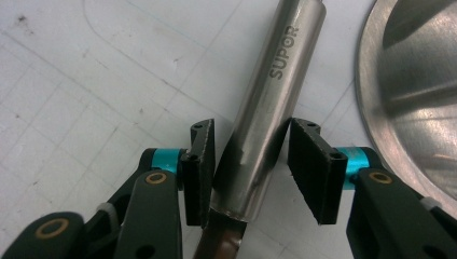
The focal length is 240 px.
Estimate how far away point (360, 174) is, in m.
0.06
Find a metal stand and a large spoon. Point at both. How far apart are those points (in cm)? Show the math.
Metal stand: pixel (415, 92), depth ≈ 10.4 cm
Large spoon: pixel (269, 108), depth ≈ 9.6 cm
Gap across the image ≈ 6.7 cm
Depth gap = 10.4 − 9.6 = 0.8 cm
Straight-line distance = √(gap across the image² + depth gap²) = √(6.7² + 0.8²) = 6.7 cm
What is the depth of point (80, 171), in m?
0.12
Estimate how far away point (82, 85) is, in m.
0.12
